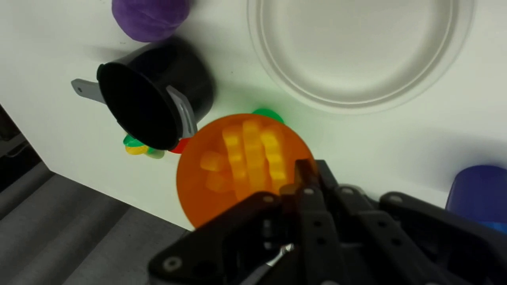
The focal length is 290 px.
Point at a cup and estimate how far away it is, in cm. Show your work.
Location: (193, 190)
Edges: (176, 186), (298, 135)
Apparent size = sqrt((298 - 176)^2 + (186 - 135)^2) = 132 px
Physical size ≈ 7.9 cm
Distance = focal length * physical size / apparent size = 290 * 7.9 / 132 = 17.4 cm
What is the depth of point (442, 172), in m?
0.32
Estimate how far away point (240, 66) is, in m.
0.34
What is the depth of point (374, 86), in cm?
27.8
